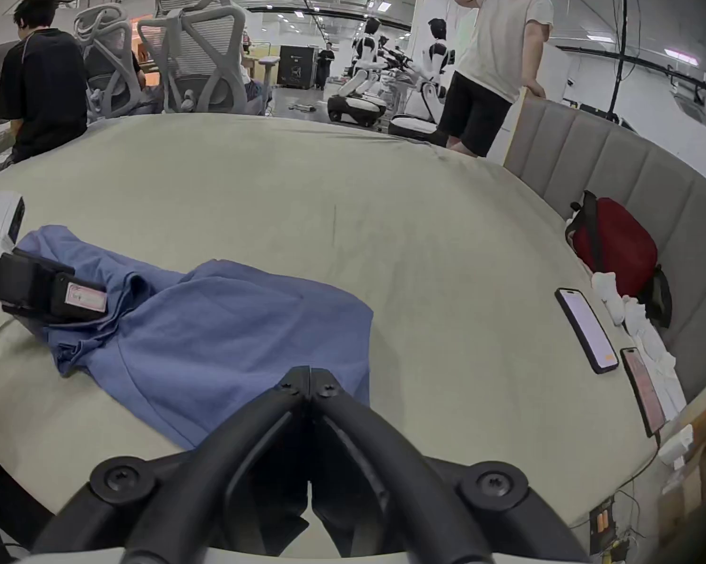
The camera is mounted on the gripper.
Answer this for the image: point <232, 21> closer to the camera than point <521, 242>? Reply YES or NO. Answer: NO.
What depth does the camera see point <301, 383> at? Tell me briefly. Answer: About 3.8 inches.
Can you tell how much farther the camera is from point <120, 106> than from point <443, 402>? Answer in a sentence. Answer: It's 27.5 inches deeper.
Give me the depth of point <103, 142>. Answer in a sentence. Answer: It's about 19.6 inches away.
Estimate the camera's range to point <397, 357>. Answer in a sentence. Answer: I'd estimate 9.5 inches.
